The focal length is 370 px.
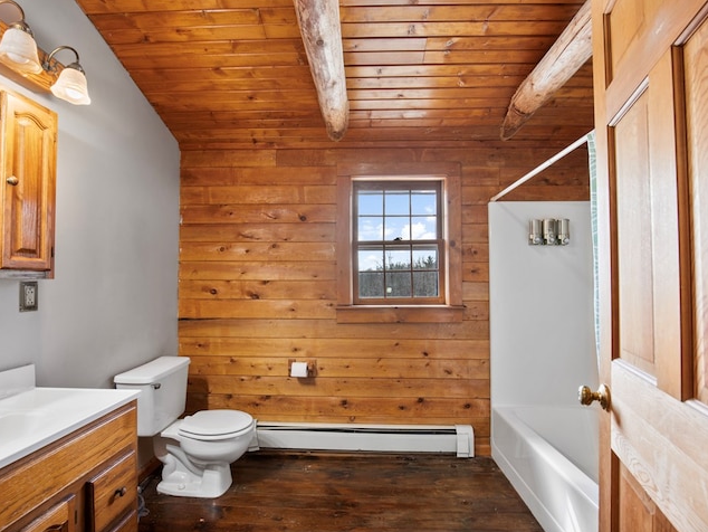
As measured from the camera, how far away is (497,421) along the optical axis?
247cm

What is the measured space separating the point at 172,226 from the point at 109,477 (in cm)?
172

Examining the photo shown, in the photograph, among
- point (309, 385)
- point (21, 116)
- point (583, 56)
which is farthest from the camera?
point (309, 385)

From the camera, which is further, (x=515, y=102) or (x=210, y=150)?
(x=210, y=150)

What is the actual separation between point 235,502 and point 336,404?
2.85 feet

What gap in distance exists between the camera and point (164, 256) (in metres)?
2.54

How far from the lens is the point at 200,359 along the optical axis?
8.82 feet

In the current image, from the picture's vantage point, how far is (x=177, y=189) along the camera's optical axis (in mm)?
2691

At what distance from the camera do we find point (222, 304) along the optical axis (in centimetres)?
269

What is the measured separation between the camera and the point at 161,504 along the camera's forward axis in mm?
2009

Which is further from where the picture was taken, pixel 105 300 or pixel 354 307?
pixel 354 307

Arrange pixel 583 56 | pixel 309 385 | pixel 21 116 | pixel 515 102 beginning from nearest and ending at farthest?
pixel 21 116 → pixel 583 56 → pixel 515 102 → pixel 309 385

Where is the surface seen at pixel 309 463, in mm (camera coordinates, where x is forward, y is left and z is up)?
(2440, 293, -1310)

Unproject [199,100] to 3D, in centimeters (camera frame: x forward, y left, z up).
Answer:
(238, 100, 107)

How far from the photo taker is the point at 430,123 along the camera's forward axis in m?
2.52

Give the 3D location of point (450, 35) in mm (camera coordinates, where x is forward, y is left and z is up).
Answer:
(1948, -511, 1219)

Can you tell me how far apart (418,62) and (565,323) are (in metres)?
1.95

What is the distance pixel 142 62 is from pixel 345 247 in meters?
1.64

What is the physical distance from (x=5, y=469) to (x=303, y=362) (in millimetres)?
1767

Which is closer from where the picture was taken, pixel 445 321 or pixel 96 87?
pixel 96 87

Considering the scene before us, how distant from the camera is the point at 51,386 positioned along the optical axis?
65.6 inches

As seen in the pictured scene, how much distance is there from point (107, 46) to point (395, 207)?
1.99m

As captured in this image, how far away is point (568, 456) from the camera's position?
91.4 inches
